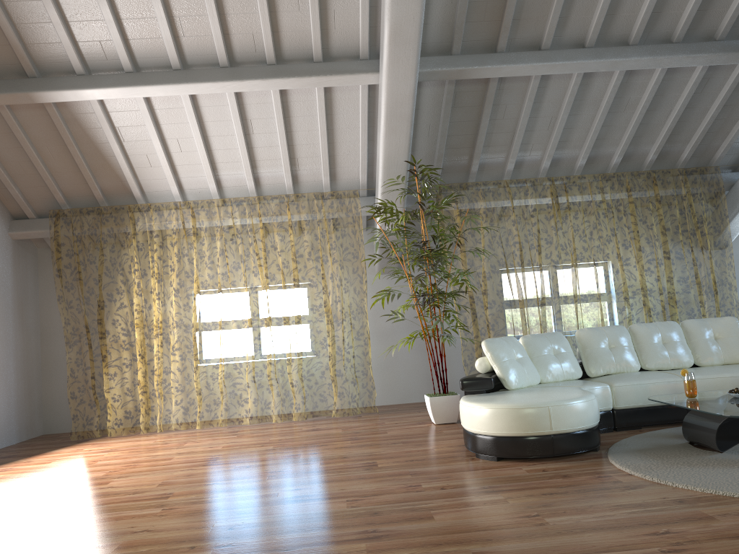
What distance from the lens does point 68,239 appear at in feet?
54.0

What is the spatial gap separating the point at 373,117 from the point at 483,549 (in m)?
4.95

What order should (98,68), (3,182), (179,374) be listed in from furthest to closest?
(179,374), (3,182), (98,68)

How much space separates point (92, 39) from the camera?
5.55 m

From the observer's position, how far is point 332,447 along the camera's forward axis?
5.20m

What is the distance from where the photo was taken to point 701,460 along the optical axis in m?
3.67

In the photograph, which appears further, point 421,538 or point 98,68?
point 98,68

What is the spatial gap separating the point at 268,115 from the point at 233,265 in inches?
356

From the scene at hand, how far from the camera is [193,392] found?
1510 centimetres

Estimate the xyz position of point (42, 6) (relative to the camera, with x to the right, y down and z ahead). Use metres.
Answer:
(-2.69, -2.22, 5.25)

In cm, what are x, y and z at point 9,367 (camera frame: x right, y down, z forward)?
(-399, 100, 708)

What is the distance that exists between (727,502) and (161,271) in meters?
14.4

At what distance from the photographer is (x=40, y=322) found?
7.91 metres

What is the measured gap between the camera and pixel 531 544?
254cm

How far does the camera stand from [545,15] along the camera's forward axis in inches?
227

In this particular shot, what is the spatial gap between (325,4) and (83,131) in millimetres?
2811

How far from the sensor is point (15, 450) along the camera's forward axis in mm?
6552

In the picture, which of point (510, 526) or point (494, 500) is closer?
point (510, 526)

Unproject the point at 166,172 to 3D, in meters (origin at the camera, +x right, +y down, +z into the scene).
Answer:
(-2.20, -1.14, 6.94)

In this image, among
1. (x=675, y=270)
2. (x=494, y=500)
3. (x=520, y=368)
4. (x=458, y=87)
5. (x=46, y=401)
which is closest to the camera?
(x=494, y=500)

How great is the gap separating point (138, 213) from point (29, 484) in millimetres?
12009

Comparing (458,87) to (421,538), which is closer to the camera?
(421,538)

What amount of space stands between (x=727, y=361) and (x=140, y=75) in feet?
18.7
